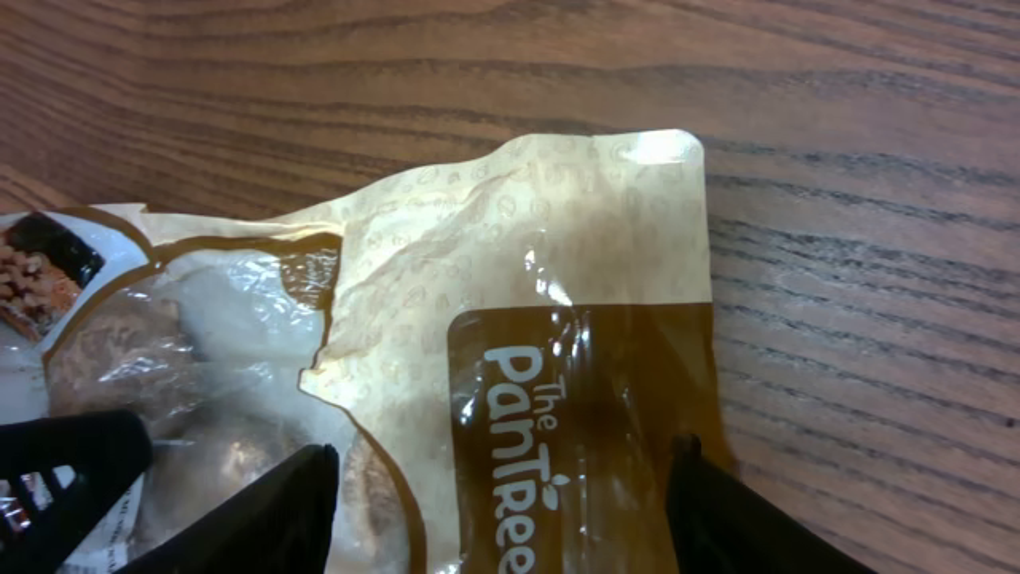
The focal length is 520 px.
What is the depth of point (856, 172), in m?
0.121
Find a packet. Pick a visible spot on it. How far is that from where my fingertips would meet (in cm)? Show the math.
Where the fingertips would meet: pixel (504, 475), depth: about 9.5 cm
Packet: pixel (475, 302), depth: about 12.3 cm
Ahead = object depth - fingertip depth = 12.3 - 9.5 = 2.8 cm
Right of the fingertips: about -0.7 cm
Down from the fingertips: about -3.1 cm
Total distance = sqrt(ahead^2 + right^2 + down^2) = sqrt(2.8^2 + (-0.7)^2 + (-3.1)^2) = 4.2 cm
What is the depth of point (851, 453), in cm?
11.8
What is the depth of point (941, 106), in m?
0.116
